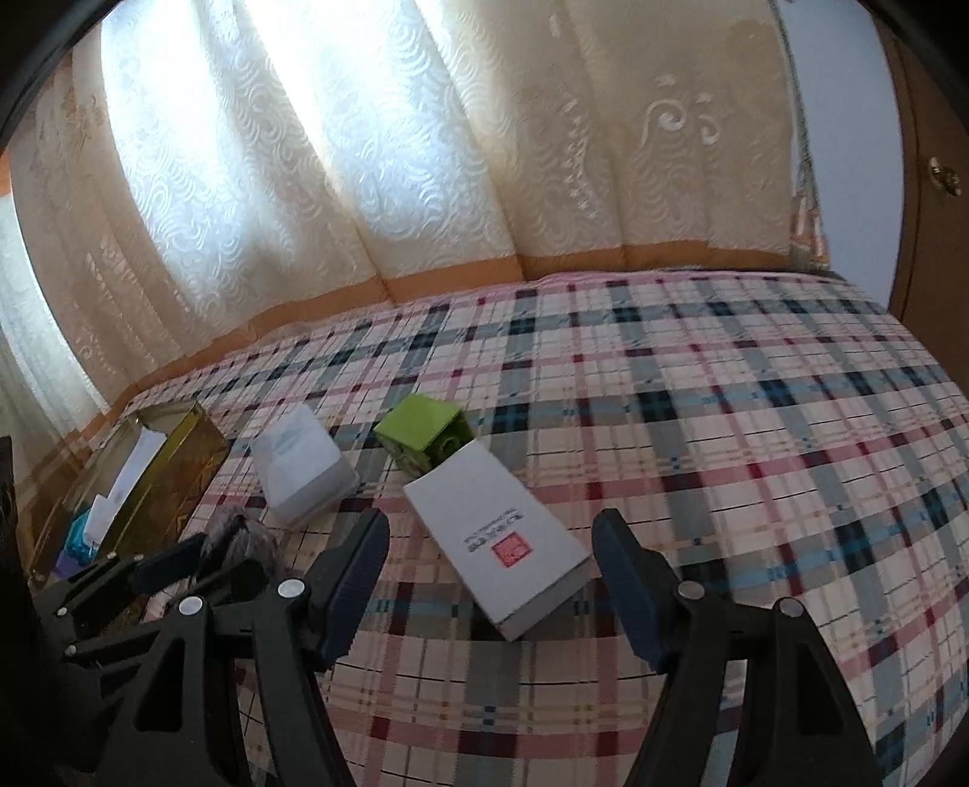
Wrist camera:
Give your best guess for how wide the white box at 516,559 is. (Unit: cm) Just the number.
3.9
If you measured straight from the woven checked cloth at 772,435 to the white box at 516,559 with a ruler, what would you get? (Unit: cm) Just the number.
15.3
